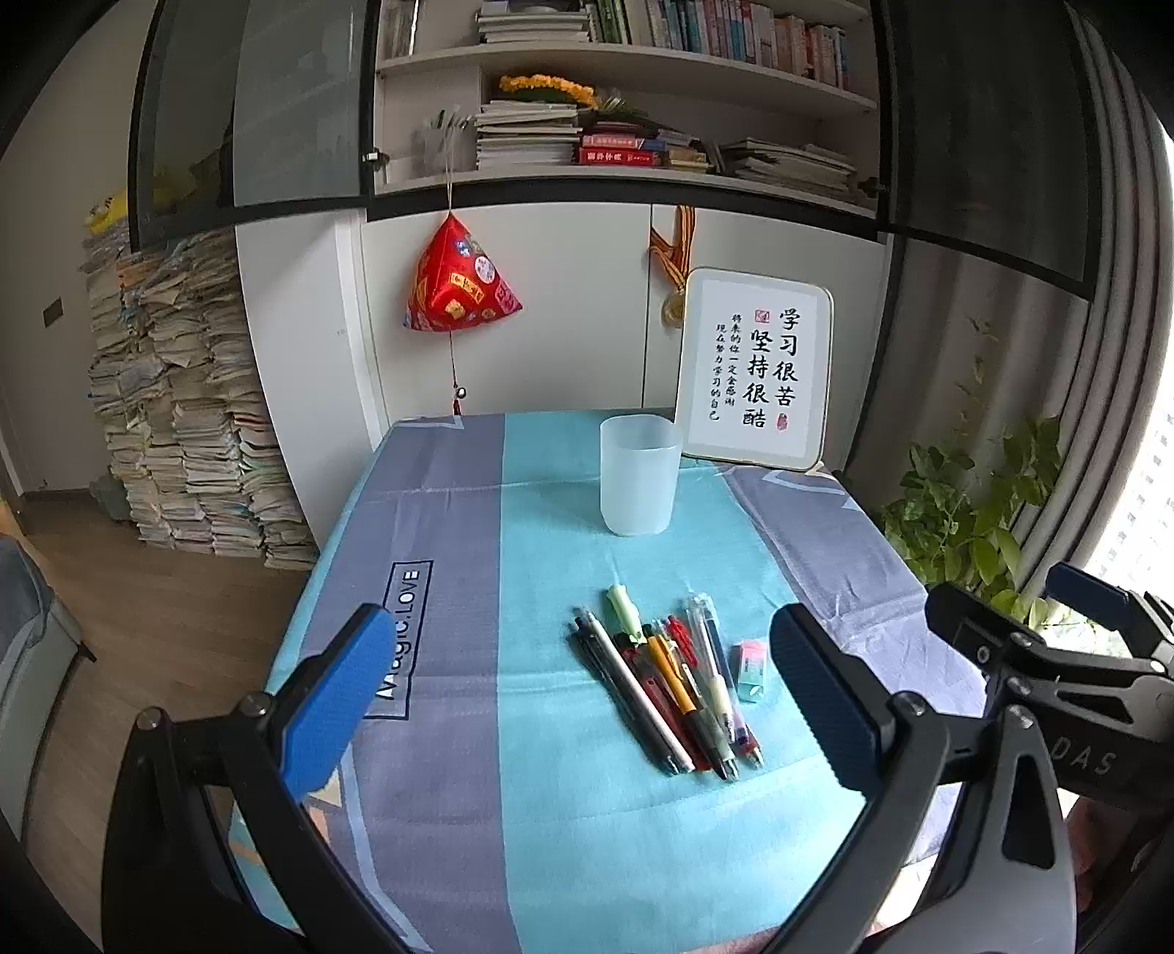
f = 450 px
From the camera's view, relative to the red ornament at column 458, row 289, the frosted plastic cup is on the right.
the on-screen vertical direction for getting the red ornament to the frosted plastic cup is down
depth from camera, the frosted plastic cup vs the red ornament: closer
